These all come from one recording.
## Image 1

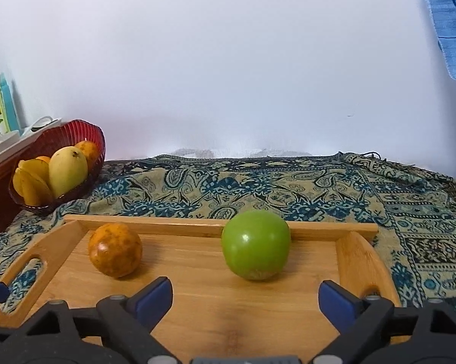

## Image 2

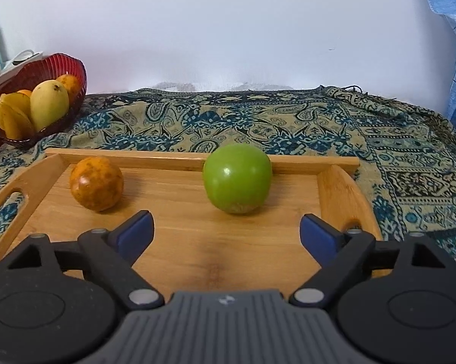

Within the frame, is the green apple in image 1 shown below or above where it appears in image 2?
Below.

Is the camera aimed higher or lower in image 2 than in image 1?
Lower.

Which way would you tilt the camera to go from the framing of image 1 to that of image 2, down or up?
Down.

